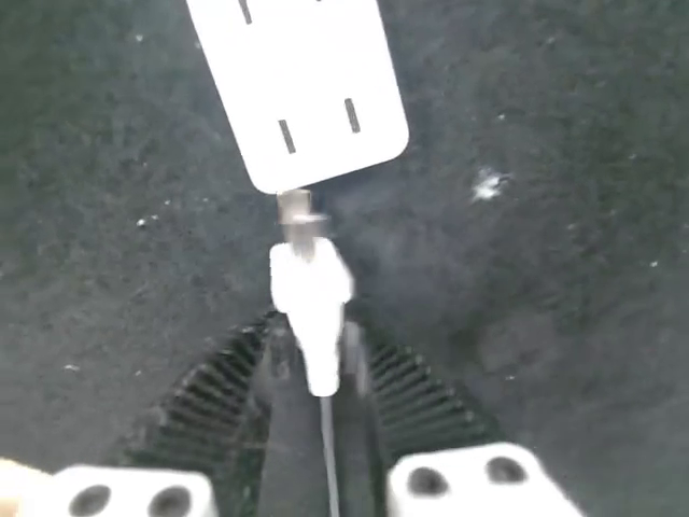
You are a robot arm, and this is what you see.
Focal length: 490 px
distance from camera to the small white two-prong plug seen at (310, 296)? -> 10.9cm.
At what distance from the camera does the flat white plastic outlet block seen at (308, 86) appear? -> 9.6cm.
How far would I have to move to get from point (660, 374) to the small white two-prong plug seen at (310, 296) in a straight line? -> 10.7cm.
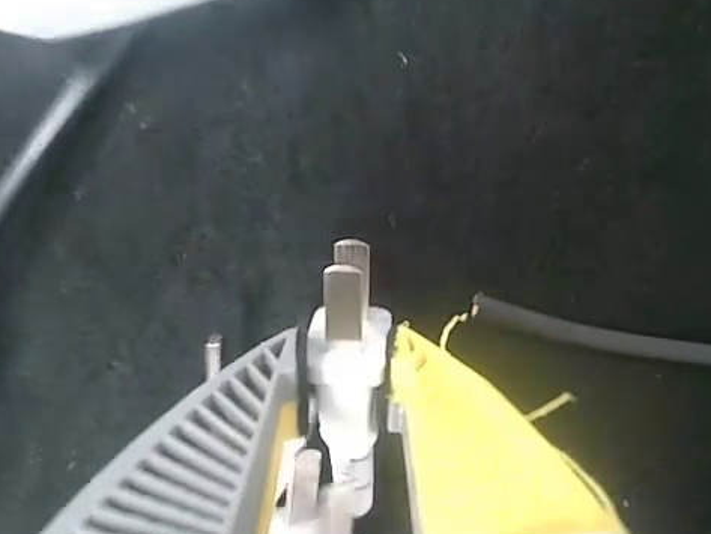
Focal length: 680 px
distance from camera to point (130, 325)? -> 13.6cm.
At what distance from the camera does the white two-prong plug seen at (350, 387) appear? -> 12.2cm.
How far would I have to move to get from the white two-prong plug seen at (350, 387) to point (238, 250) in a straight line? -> 3.4cm.
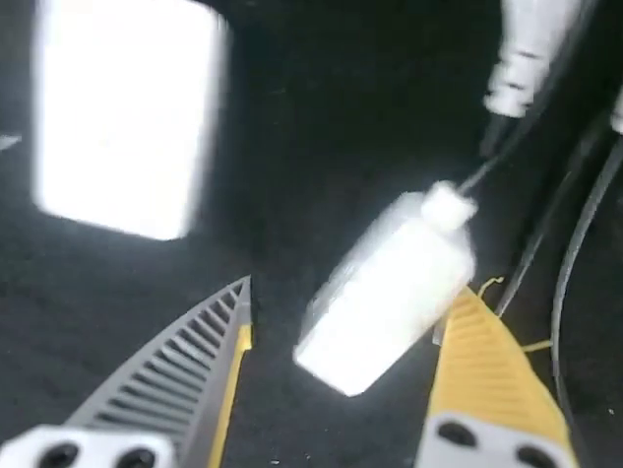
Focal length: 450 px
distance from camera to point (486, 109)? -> 11.4cm.
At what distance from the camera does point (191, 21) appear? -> 8.7cm.
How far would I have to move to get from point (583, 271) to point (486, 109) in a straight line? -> 5.9cm.
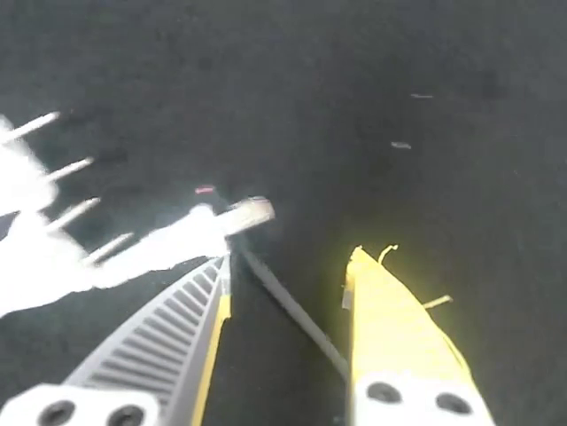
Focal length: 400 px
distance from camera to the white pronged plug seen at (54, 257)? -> 12.1cm.
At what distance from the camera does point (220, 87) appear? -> 13.3cm.
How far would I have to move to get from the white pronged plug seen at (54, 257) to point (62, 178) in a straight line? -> 2.4cm.
